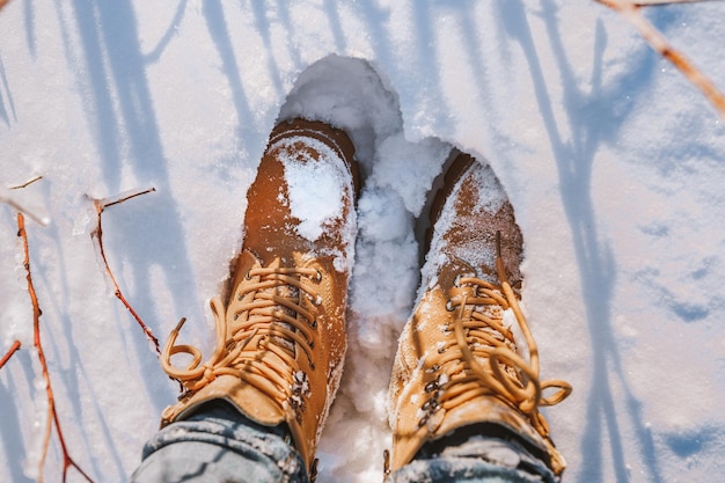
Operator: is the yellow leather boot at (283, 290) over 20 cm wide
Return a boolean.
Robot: false
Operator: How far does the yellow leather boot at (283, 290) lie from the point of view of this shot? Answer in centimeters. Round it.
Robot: I'd say 68 cm.
